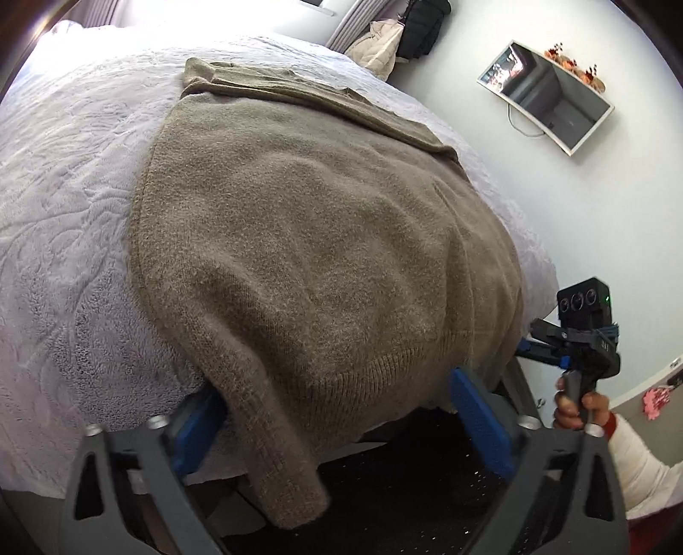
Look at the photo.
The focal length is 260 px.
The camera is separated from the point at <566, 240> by 87.8 centimeters.
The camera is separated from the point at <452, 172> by 32.9 centimeters.
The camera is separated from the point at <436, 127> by 50.6 centimeters.
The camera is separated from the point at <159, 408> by 7.9 centimeters.
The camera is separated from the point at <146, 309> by 8.2 centimeters.
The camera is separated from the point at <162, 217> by 9.6 centimeters.
